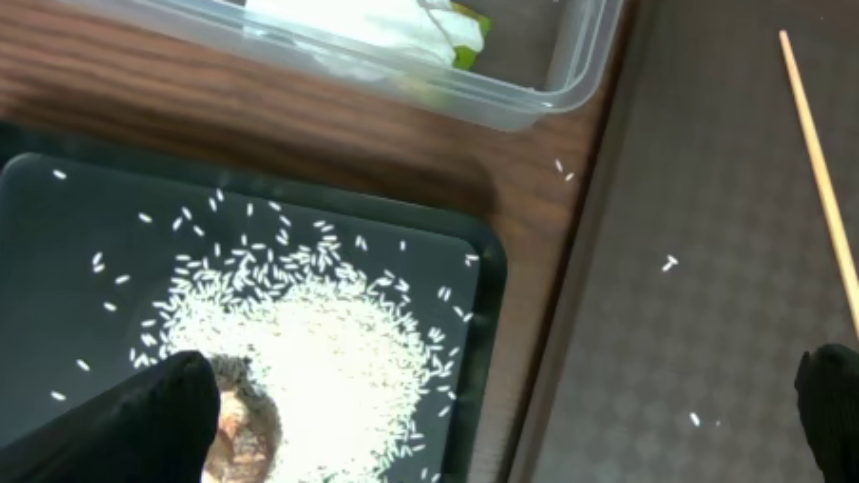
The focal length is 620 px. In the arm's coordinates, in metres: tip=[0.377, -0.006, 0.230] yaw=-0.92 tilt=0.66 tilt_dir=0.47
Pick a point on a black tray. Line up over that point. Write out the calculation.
Black tray: at (25, 198)
Going straight down, the gripper lands at: (444, 311)
Offset right in the image ~ -0.214 m
Offset up in the image ~ 0.055 m
Image right, in the arm's axes = (cos(yaw), sin(yaw)) = (cos(-0.92), sin(-0.92)) = (0.606, -0.796)
Image up, in the arm's axes = (-sin(yaw), cos(yaw)) = (0.796, 0.606)
Move = offset right * image right + offset up * image up = -0.214 * (0.606, -0.796) + 0.055 * (0.796, 0.606) = (-0.086, 0.204) m
Target = tip + move = (0.377, -0.006) + (-0.086, 0.204) = (0.291, 0.198) m
Length of the move = sqrt((-0.086)**2 + 0.204**2) = 0.221 m
Lined up before moving (within 0.02 m)? 0.221 >= 0.02, so no
